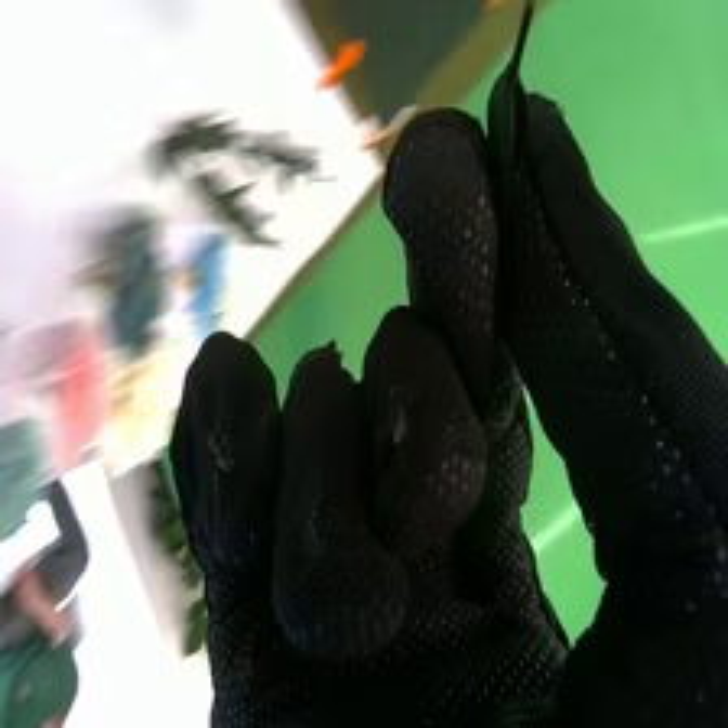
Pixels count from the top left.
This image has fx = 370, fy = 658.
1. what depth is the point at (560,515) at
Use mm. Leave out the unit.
502
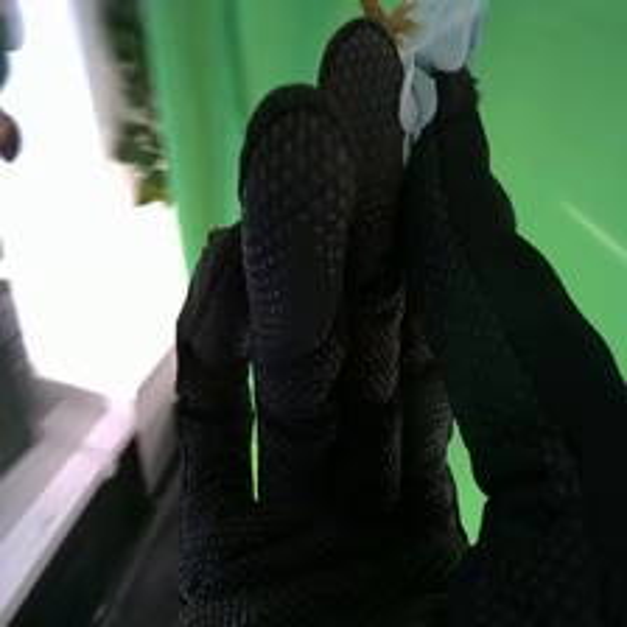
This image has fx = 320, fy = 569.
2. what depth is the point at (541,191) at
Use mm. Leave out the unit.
351
